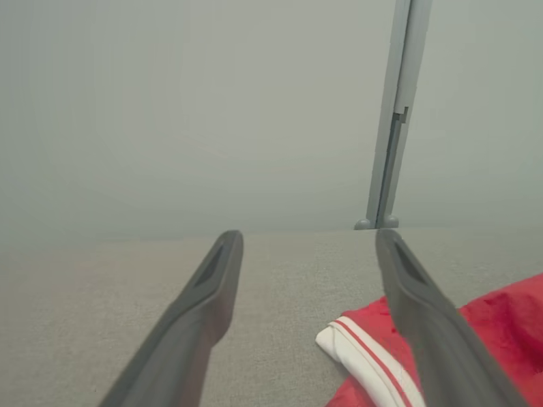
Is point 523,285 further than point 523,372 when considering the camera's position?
Yes

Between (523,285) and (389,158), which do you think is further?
(389,158)

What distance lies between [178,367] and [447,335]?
5.4 centimetres

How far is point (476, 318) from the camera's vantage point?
244mm

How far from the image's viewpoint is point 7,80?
1.955 ft

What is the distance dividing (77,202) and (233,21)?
1.484ft

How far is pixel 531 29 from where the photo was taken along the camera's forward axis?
0.639 meters

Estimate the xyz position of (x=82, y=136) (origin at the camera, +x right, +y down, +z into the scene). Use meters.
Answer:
(-0.339, -0.120, 0.647)

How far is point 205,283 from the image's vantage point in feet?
0.277

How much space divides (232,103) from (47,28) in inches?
12.11

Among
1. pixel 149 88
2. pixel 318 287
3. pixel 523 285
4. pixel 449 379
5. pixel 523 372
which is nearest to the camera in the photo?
pixel 449 379

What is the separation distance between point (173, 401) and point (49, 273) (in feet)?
1.387

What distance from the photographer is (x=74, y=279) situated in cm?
39.0

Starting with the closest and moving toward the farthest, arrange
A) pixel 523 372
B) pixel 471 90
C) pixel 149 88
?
pixel 523 372
pixel 149 88
pixel 471 90

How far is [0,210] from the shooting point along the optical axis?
0.686 metres

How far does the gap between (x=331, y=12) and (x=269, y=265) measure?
0.479 meters

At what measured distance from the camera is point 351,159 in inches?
28.52

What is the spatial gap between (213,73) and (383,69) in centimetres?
32.7

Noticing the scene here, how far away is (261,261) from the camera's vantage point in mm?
408

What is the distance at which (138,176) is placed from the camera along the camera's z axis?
0.689 meters

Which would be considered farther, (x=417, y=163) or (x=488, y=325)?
(x=417, y=163)

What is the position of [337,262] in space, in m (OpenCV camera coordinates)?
(0.080, 0.072, 0.398)

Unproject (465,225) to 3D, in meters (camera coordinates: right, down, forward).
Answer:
(0.515, 0.060, 0.833)
